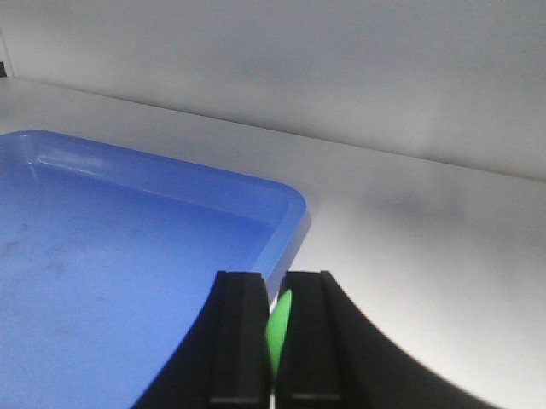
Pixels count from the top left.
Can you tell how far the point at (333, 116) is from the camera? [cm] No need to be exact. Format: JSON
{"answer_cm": 51}

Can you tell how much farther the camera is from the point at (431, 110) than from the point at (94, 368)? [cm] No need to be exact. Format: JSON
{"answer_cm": 22}

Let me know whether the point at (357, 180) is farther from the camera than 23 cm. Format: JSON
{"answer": true}

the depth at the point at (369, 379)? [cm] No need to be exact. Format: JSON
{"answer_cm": 7}

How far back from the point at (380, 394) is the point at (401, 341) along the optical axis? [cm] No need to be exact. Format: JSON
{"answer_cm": 20}

